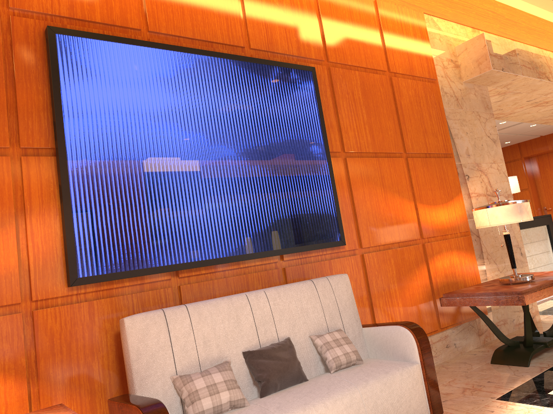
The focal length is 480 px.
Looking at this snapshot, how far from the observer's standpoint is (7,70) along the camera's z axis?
2.58m

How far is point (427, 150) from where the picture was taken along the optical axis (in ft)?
15.2

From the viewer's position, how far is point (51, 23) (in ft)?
9.02

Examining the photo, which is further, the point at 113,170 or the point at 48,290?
the point at 113,170

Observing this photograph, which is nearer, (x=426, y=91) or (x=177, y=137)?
(x=177, y=137)

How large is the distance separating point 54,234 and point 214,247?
0.92m

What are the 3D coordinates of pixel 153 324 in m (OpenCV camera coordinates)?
(-0.63, 0.71, 2.47)

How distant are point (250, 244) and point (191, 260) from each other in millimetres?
439

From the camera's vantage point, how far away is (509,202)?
12.7 ft

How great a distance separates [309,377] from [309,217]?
1.13 m

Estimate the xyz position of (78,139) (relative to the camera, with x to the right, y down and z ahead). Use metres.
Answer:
(-1.10, -0.27, 2.65)

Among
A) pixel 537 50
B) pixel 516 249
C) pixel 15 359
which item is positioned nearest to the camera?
pixel 15 359

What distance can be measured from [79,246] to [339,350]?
63.2 inches

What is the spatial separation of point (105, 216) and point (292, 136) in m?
1.52

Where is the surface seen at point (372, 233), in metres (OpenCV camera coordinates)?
(0.79, 0.37, 3.95)

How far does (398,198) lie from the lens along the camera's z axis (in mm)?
4234

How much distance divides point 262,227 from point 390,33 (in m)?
2.60

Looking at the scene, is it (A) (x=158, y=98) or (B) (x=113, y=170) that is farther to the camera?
(A) (x=158, y=98)

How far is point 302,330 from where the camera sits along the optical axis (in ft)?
9.65

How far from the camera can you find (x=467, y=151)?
514 centimetres

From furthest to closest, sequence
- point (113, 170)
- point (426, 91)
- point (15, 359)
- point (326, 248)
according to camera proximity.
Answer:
1. point (426, 91)
2. point (326, 248)
3. point (113, 170)
4. point (15, 359)

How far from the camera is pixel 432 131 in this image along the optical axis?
15.6ft

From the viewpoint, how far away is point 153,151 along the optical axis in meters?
2.90
